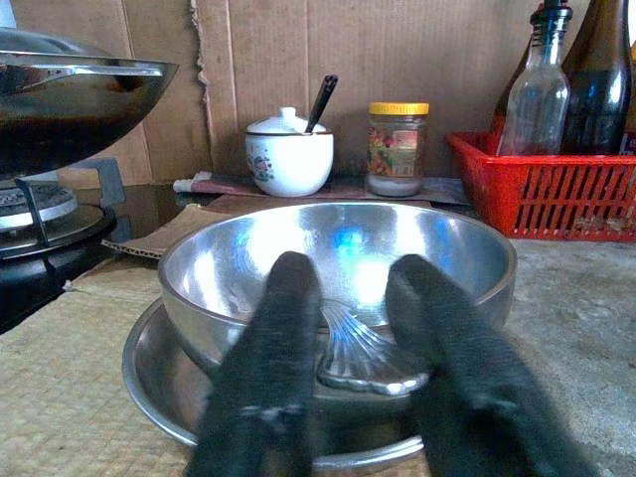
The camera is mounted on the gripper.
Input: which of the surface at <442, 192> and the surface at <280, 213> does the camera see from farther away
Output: surface at <442, 192>
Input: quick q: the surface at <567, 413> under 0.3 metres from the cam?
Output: yes
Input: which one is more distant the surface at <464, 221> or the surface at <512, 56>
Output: surface at <512, 56>
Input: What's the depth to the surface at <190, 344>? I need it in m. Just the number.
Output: 0.140
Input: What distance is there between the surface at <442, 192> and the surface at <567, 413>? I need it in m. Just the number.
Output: 0.375
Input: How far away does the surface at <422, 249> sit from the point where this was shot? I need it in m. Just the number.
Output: 0.212
